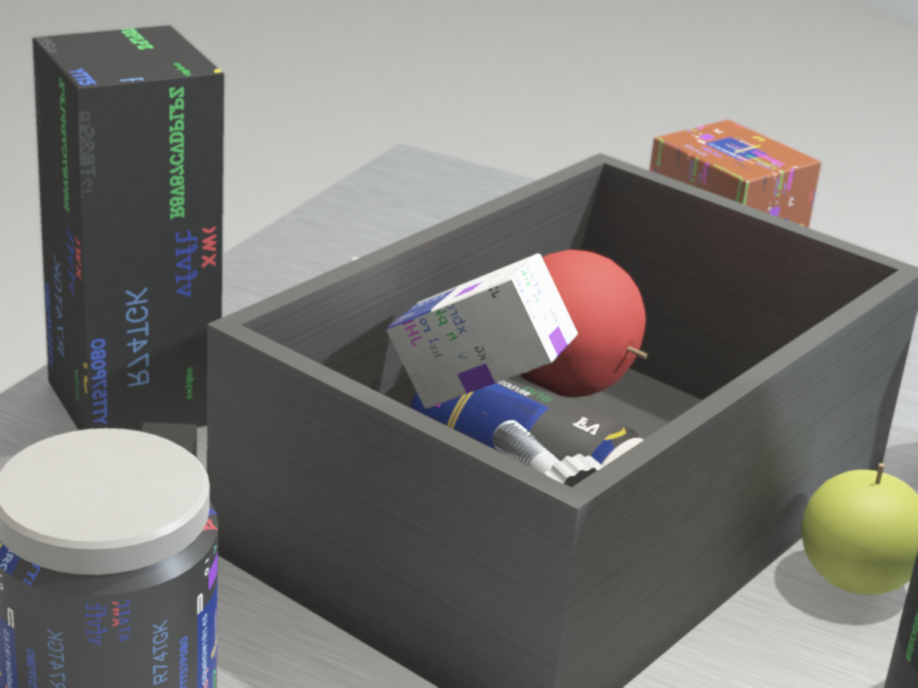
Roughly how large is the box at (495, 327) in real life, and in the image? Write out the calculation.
Actual span ≈ 7.9 cm
Opposite edges: (404, 365), (561, 301)
Span in the image = sqrt((561 - 404)^2 + (365 - 301)^2) = 170 px
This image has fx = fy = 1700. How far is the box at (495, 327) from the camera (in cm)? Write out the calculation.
Distance from the camera = focal length * actual span / span in the image = 1700 * 7.9 / 170 = 79.0 cm
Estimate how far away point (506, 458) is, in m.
0.666
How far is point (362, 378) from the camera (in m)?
0.833
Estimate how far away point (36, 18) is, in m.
3.657
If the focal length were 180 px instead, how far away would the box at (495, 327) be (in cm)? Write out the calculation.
Distance from the camera = focal length * actual span / span in the image = 180 * 7.9 / 170 = 8.4 cm
